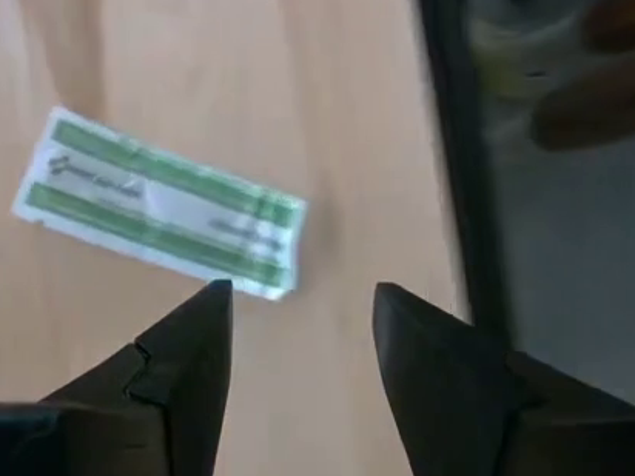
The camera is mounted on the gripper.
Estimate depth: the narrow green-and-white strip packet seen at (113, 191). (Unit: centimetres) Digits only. 15.3
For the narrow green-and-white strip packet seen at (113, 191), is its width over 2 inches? No
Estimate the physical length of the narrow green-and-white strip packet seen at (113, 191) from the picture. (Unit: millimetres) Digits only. 89
